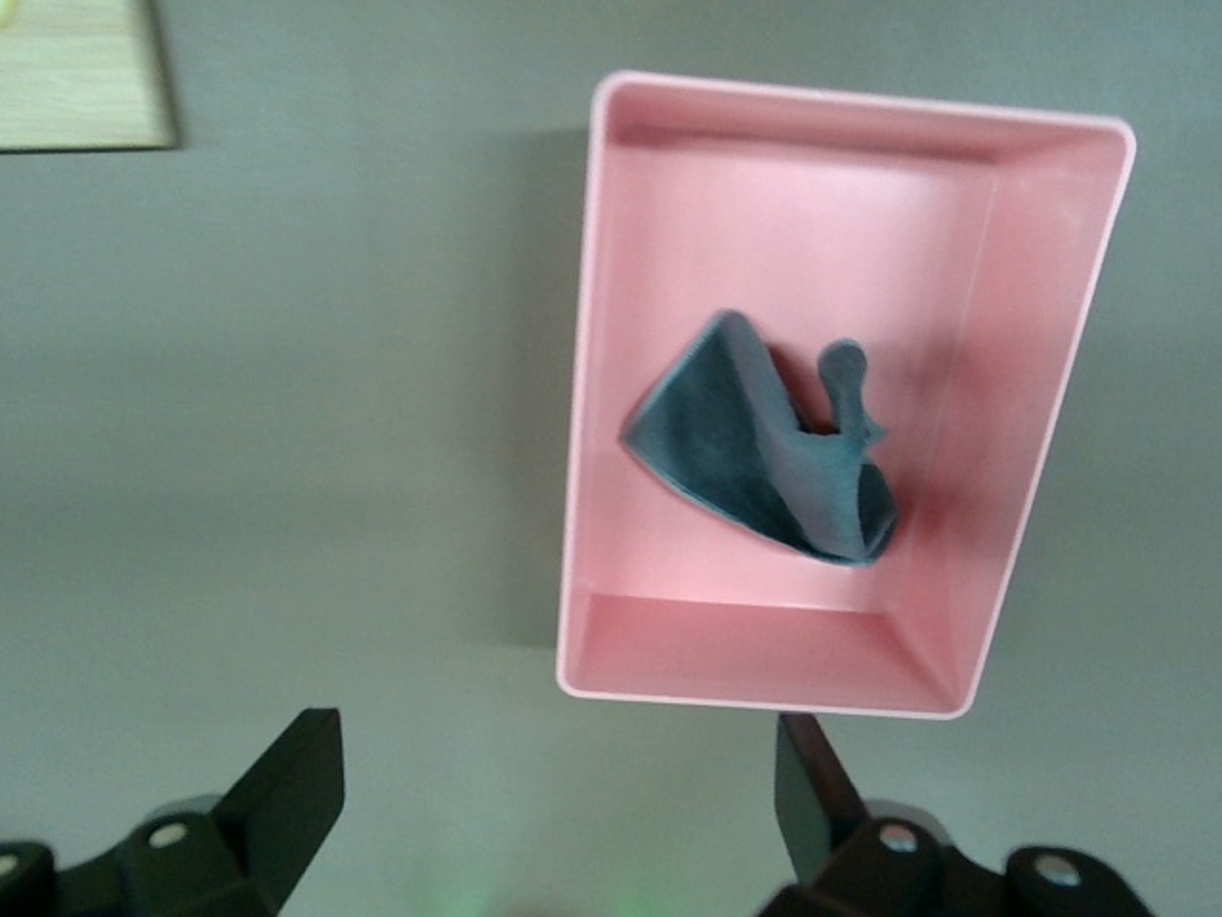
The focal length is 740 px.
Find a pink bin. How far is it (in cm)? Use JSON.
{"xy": [936, 234], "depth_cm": 43.4}
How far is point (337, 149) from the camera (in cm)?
41.9
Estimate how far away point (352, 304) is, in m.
0.448
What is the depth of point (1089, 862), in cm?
9.7
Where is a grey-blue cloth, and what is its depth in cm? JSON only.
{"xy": [718, 430], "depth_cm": 47.1}
